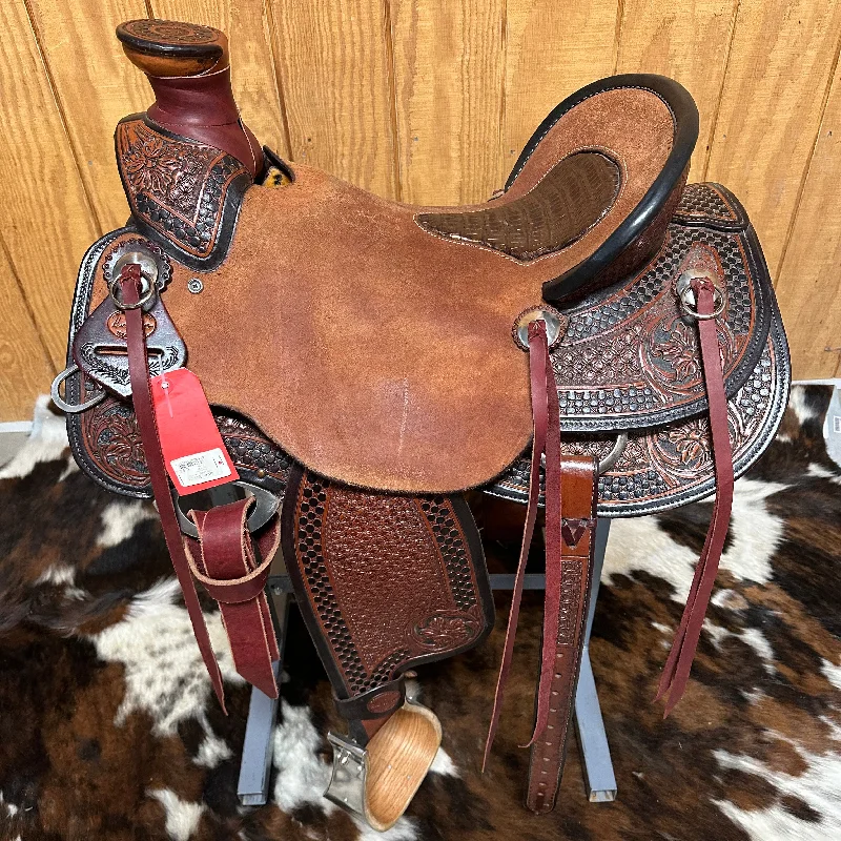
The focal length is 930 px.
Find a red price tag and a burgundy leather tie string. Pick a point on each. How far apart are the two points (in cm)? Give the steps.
Red price tag: pixel (189, 433), depth ≈ 85.4 cm
Burgundy leather tie string: pixel (551, 452), depth ≈ 85.1 cm
Difference in the image plane ≈ 33.2 cm
Depth difference = 85.4 − 85.1 = 0.3 cm
Distance = √(difference in the image plane² + depth difference²) = √(33.2² + 0.3²) = 33.2 cm
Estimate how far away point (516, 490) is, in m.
0.93
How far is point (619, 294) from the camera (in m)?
0.92
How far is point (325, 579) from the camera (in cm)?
94.9
